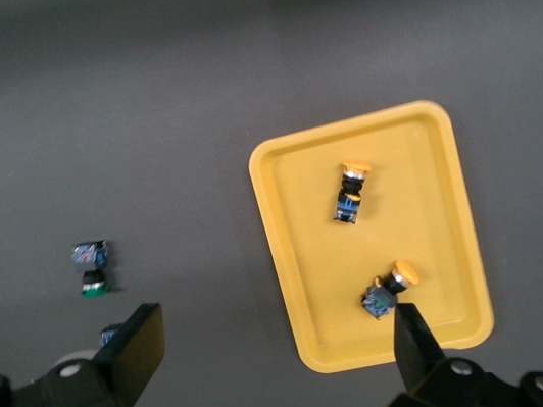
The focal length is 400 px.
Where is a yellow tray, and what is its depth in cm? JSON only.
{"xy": [414, 219], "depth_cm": 54.2}
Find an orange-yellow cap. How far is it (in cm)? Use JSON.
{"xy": [406, 270], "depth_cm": 52.7}
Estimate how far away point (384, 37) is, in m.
0.519
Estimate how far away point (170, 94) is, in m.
0.560
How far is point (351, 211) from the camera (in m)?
0.514
